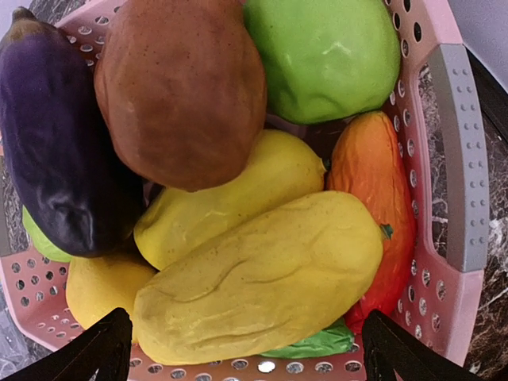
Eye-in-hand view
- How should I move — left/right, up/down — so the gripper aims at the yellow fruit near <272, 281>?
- Right 0.8 cm / up 2.4 cm
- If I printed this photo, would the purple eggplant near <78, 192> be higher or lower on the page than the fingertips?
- Higher
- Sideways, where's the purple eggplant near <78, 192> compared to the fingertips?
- Left 7.6 cm
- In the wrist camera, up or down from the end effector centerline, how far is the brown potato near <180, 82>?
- Up 8.4 cm
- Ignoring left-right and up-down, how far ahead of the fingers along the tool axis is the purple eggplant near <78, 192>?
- Approx. 3.3 cm
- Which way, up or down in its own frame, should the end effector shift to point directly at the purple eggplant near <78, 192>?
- Up
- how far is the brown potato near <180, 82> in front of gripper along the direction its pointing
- Approx. 2.0 cm
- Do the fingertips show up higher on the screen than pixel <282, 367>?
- Yes
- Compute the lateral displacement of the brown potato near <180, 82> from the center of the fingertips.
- Left 2.0 cm
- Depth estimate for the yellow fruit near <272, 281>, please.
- Approx. 8.5 cm
